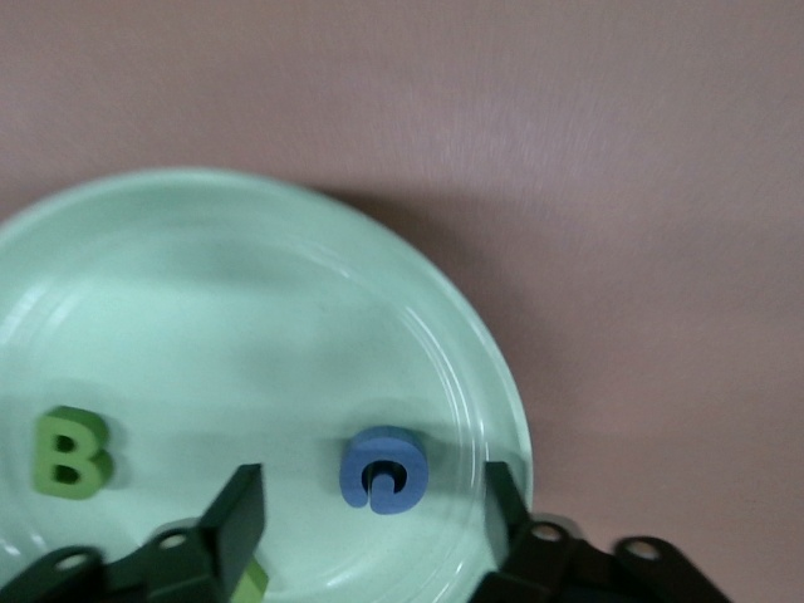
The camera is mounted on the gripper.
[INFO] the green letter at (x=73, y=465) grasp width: 0.02m
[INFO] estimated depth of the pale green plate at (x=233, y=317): 0.16m
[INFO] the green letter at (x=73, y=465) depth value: 0.17m
